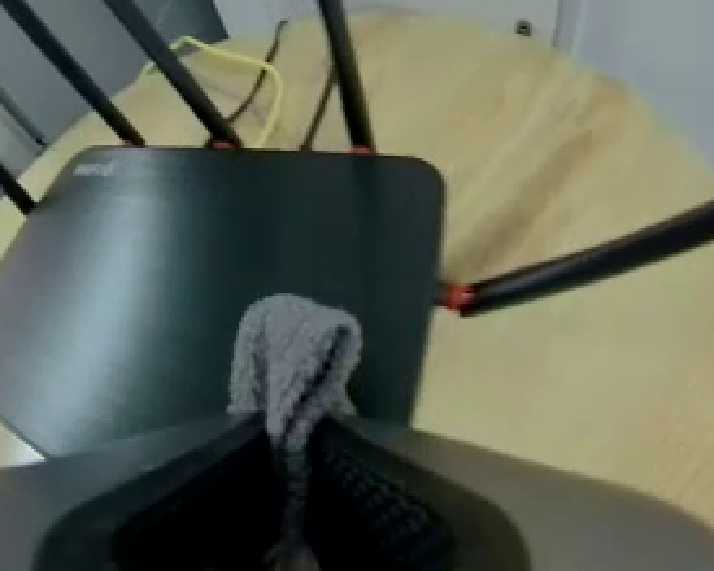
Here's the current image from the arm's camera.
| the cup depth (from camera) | No cup in this image |
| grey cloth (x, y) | 294,362 |
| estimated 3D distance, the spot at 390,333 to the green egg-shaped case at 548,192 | Not found |
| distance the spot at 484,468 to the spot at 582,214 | 0.163 m |
